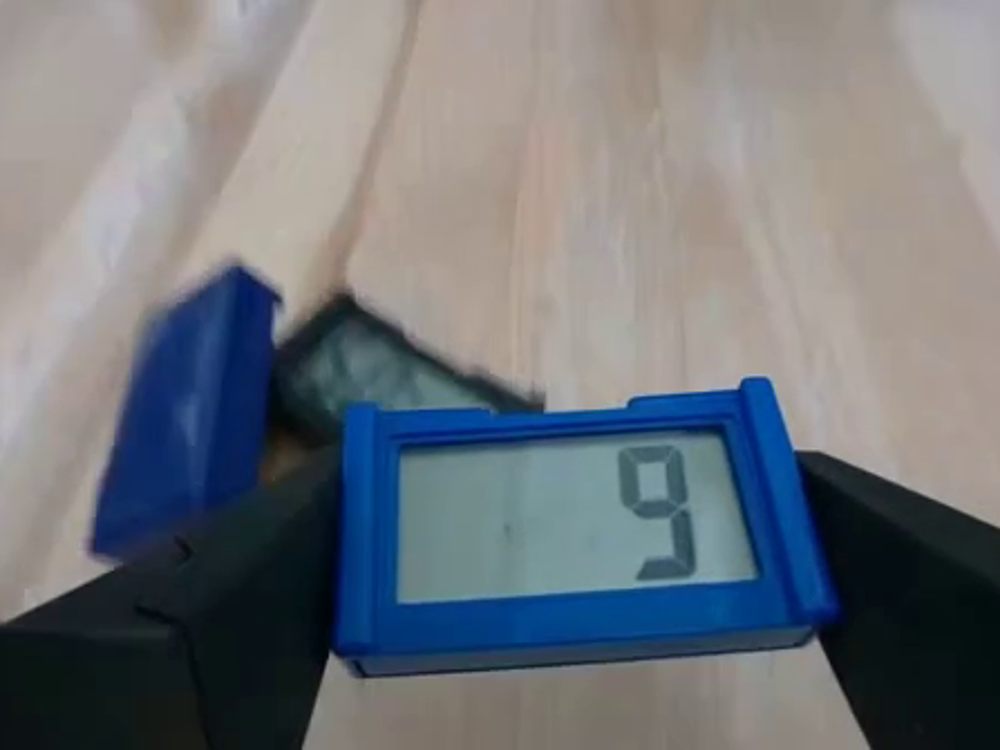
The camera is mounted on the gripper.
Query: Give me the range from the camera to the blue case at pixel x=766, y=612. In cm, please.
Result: Somewhere near 8.6 cm.
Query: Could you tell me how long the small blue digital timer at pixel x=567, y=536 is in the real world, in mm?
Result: I'd guess 58 mm.
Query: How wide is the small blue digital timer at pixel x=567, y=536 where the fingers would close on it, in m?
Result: Approximately 0.032 m.
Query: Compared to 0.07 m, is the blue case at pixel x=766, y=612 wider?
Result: No
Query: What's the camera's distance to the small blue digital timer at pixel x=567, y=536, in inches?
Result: Maybe 3.7 in.
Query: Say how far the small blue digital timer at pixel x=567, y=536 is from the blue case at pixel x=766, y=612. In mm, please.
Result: Best guess: 25 mm.
